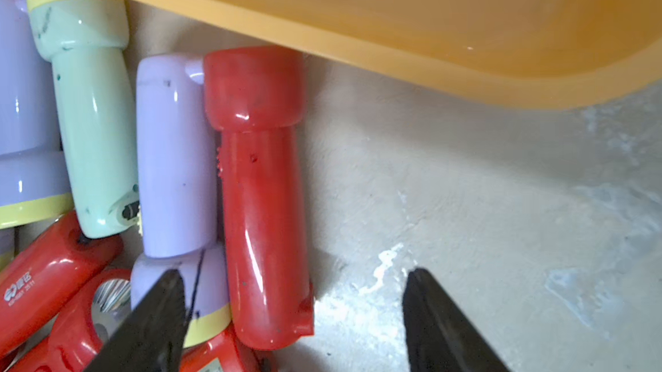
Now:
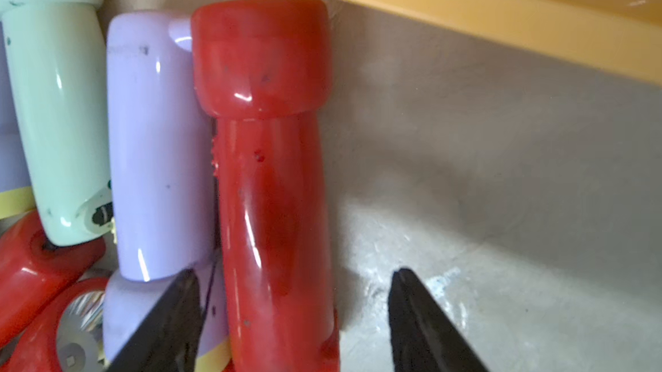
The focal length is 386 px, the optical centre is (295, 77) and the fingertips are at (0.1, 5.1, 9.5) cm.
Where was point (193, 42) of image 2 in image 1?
[205, 77]
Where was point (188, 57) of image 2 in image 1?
[199, 88]
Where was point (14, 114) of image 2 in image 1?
[58, 134]
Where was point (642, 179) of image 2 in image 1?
[522, 170]
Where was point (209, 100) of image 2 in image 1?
[216, 119]
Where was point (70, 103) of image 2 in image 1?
[104, 124]
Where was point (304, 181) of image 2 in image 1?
[286, 177]
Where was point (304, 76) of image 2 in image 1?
[286, 100]
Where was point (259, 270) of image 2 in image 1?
[254, 247]
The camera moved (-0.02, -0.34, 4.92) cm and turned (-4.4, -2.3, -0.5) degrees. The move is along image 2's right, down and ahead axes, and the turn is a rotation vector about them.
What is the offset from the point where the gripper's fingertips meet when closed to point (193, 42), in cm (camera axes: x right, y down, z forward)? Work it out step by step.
Match in image 1: (205, 77)
Lens distortion: small
With the camera's turn undone = (205, 77) rotated by (4.4, 2.3, 0.5) degrees = (221, 47)
Shift in x = 221 − 193 = 28 px
Pixels from centre = 221 − 295 = -74 px
Depth = (focal length × move right − pixels from centre × move ahead) ÷ shift = (386 × (-0.02) − (-74) × 4.92) ÷ 28 = (-7.72 − (-364.08)) ÷ 28 = 356.36 ÷ 28 = 12.7 cm
Right of the camera = (x − centre x) × depth ÷ focal length = (193 − 295) × 12.7 ÷ 386 = -3.4 cm
Down from the camera = (y − centre y) × depth ÷ focal length = (42 − 77) × 12.7 ÷ 386 = -1.2 cm
Offset = (right, down, depth) − fingertips = (-3.4, -1.2, 12.7) − (0.1, 5.1, 9.5) = (-3.5, -6.3, 3.2) cm
Between the fingers? no
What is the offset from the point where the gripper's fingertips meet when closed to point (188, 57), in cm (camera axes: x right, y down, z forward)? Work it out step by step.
Match in image 1: (199, 88)
Lens distortion: small
With the camera's turn undone = (199, 88) rotated by (4.4, 2.3, 0.5) degrees = (215, 58)
Shift in x = 215 − 188 = 27 px
Pixels from centre = 215 − 295 = -80 px
Depth = (focal length × move right − pixels from centre × move ahead) ÷ shift = (386 × (-0.02) − (-80) × 4.92) ÷ 27 = (-7.72 − (-393.6)) ÷ 27 = 385.88 ÷ 27 = 14.3 cm
Right of the camera = (x − centre x) × depth ÷ focal length = (188 − 295) × 14.3 ÷ 386 = -4.0 cm
Down from the camera = (y − centre y) × depth ÷ focal length = (57 − 77) × 14.3 ÷ 386 = -0.7 cm
Offset = (right, down, depth) − fingertips = (-4.0, -0.7, 14.3) − (0.1, 5.1, 9.5) = (-4.1, -5.8, 4.8) cm
Between the fingers? no
